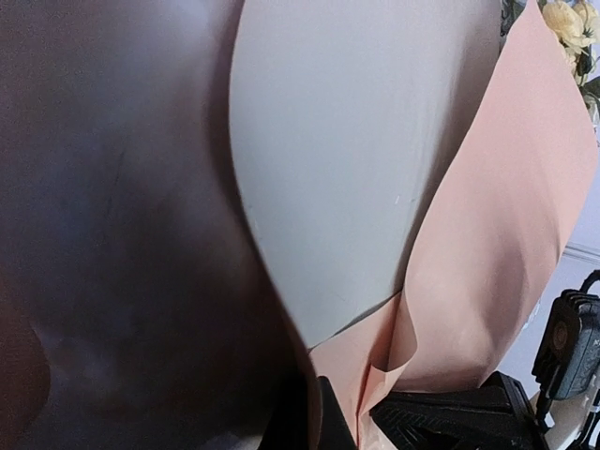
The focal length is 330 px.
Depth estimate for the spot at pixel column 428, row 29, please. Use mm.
117 mm

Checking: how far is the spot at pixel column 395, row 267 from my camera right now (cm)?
13.7 cm

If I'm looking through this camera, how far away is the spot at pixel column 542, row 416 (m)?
0.130 m

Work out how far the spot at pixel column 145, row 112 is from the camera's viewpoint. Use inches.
1.8 in

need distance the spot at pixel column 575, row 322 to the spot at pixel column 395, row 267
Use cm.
9.6 cm

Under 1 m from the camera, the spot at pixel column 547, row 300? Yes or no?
yes

